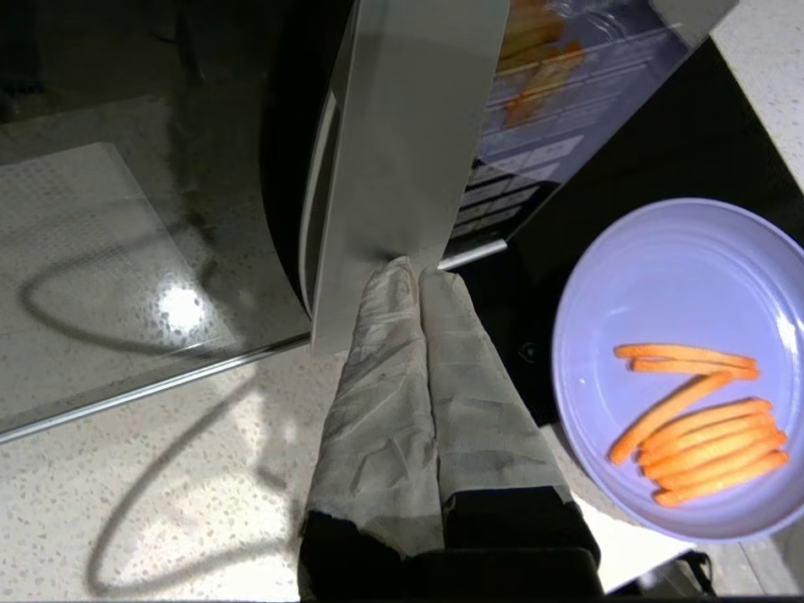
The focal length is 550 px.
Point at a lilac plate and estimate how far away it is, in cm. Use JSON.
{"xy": [693, 276], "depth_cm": 34.9}
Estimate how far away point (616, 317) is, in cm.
33.9
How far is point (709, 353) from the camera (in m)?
0.34
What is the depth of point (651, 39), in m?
0.15
